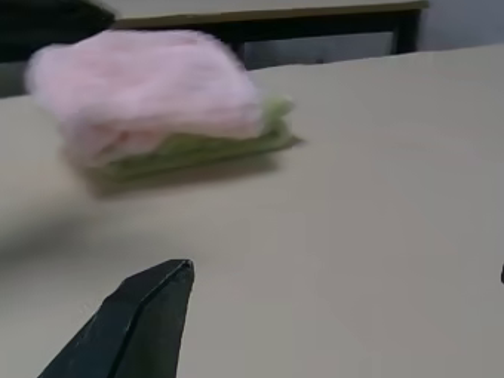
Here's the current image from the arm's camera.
1. Along its longest axis, how long is the pink cloth at <119, 89>? Report lengths in cm. Just the number.
16.1
